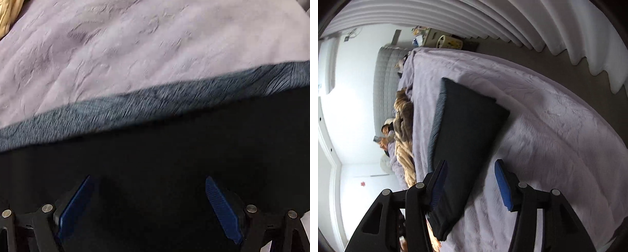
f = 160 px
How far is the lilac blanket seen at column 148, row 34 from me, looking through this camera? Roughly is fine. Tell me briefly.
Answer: Somewhere near 0.17 m.
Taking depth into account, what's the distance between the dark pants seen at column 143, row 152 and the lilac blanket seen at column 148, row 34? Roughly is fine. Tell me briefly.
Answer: I'd say 0.14 m.
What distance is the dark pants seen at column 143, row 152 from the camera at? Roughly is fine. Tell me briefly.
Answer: Depth: 0.16 m.
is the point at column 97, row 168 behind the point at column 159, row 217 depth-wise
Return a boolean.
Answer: true
